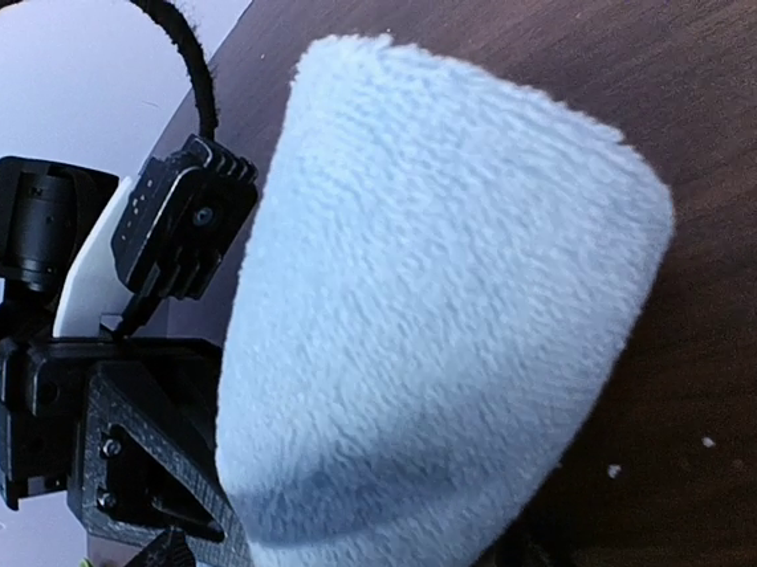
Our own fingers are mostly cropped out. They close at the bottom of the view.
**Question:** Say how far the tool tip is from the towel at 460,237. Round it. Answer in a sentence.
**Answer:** The towel at 460,237 is located 7 centimeters from the end effector's fingertips.

